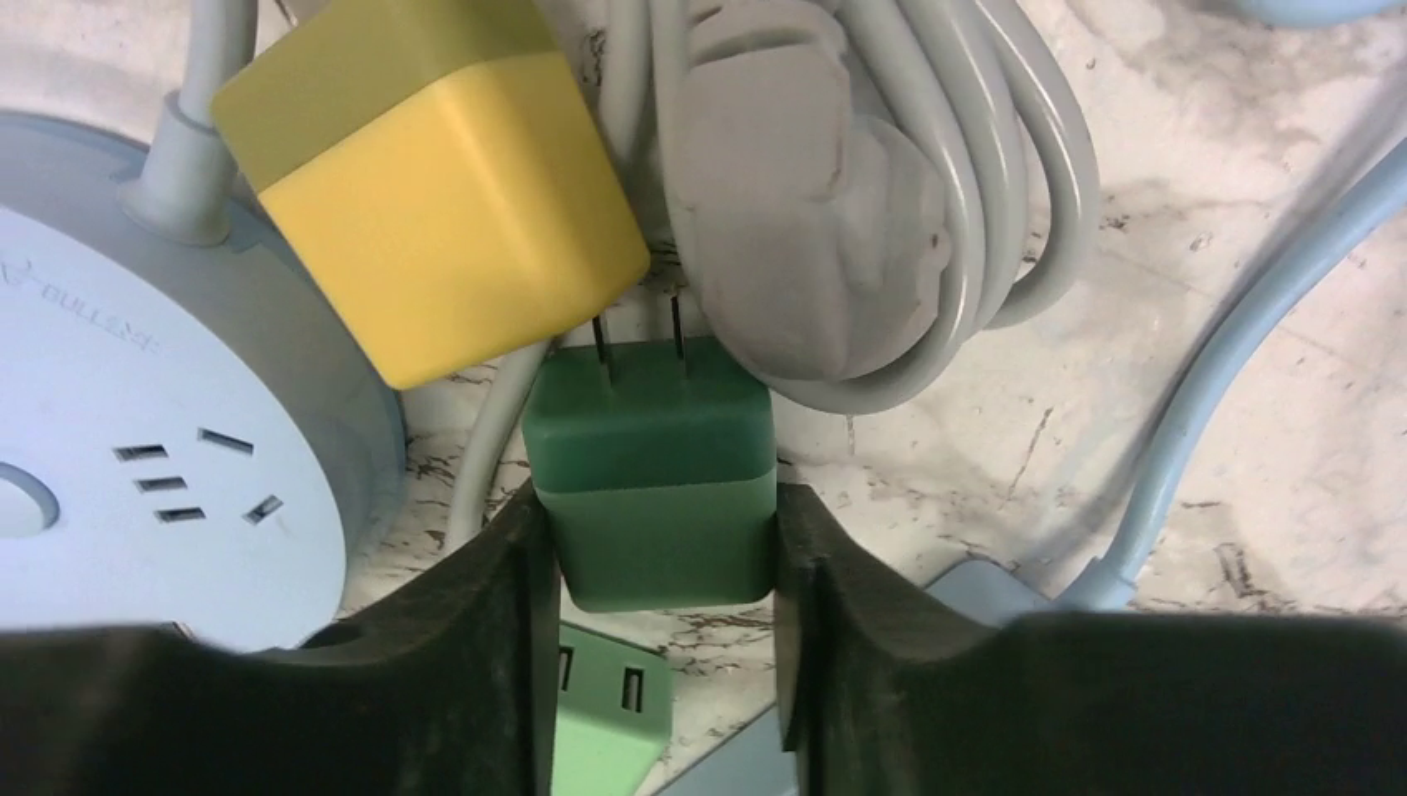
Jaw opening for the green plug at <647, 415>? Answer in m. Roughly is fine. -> 0.04
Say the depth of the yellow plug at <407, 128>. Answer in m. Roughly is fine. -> 0.08
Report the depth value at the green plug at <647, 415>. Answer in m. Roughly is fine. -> 0.11
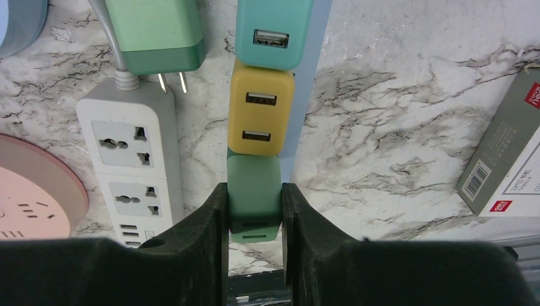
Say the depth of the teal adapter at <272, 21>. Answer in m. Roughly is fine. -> 0.09
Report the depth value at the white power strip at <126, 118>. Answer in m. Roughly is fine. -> 0.16
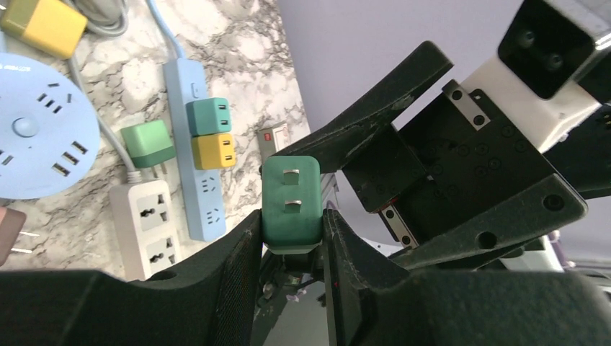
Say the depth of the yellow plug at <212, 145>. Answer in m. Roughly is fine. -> 0.37
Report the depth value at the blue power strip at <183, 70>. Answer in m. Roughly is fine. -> 0.37
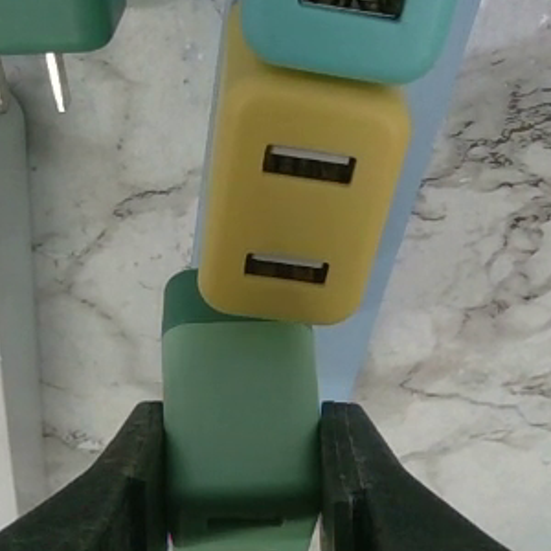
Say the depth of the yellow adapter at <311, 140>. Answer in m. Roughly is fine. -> 0.11
